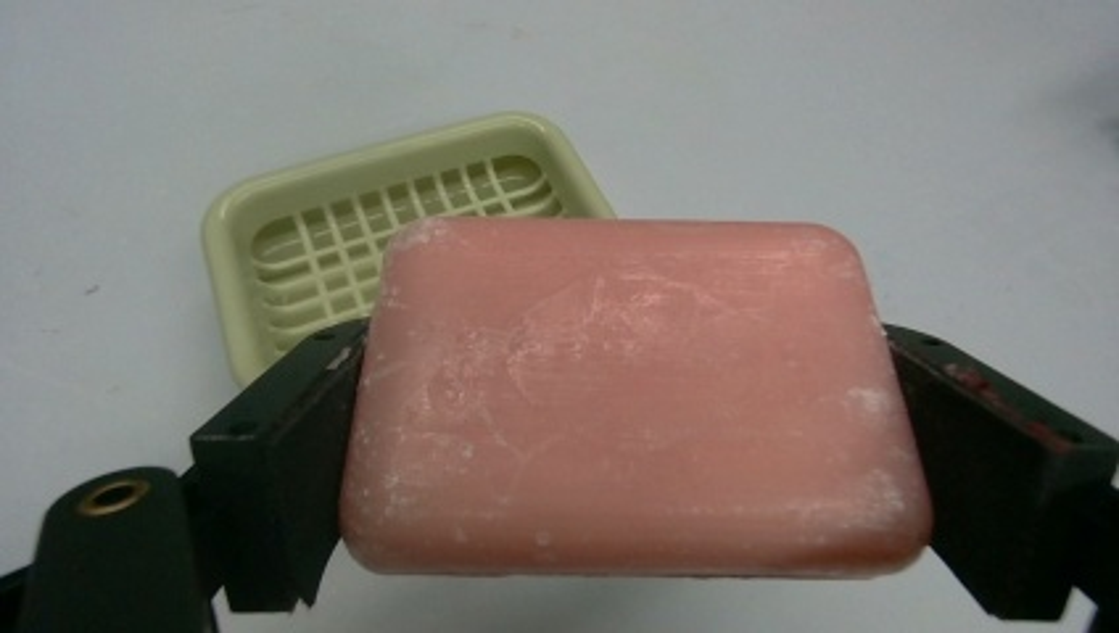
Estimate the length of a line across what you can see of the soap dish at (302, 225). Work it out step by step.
Actual span ~ 12.1 cm
Edges: (218, 295), (564, 137)
Apparent span = sqrt((564 - 218)**2 + (295 - 137)**2) = 380 px
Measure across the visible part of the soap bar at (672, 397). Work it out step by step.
Actual span ~ 6.9 cm
Edges: (361, 395), (902, 400)
Apparent span = sqrt((902 - 361)**2 + (400 - 395)**2) = 541 px
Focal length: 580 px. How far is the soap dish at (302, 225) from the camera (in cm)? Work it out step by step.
Distance from the camera = focal length * actual span / apparent span = 580 * 12.1 / 380 = 18.5 cm
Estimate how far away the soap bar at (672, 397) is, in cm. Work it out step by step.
Distance from the camera = focal length * actual span / apparent span = 580 * 6.9 / 541 = 7.4 cm
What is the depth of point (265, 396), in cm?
6.9
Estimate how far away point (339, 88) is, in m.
0.251
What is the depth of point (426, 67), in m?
0.263
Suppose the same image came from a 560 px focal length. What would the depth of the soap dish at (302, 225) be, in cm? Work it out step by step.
Distance from the camera = focal length * actual span / apparent span = 560 * 12.1 / 380 = 17.8 cm
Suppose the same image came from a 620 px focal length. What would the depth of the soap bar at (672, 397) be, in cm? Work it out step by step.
Distance from the camera = focal length * actual span / apparent span = 620 * 6.9 / 541 = 7.9 cm
